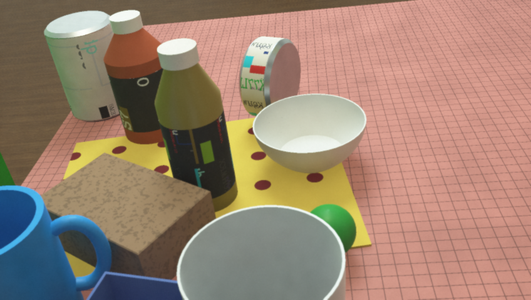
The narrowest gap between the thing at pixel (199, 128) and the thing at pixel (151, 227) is 1.0 cm.
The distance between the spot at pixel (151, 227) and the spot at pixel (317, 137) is 21.0 cm.
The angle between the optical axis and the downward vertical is 57 degrees.
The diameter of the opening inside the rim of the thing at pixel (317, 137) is 10.1 cm.
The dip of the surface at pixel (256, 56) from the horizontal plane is 34 degrees.
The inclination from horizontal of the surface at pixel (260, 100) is 85 degrees.
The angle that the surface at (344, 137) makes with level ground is 47 degrees.
